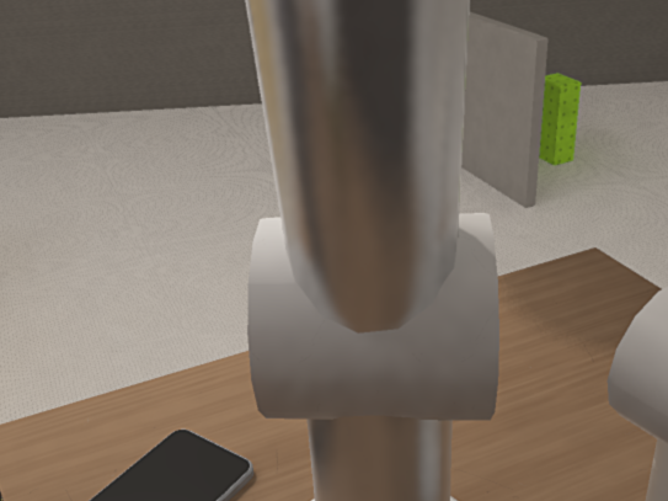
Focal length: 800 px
the spot at (x=190, y=480) vs the spot at (x=83, y=296) closest - The spot at (x=190, y=480)
viewer distance to the spot at (x=20, y=262) - 7.6 ft
real distance the spot at (x=534, y=239) to the spot at (x=20, y=262) - 4.9 ft
the spot at (x=534, y=239) depth value - 7.4 ft
measured depth of the spot at (x=78, y=217) - 8.4 ft
farther object (the spot at (x=527, y=193) | the spot at (x=238, y=316)) - The spot at (x=527, y=193)
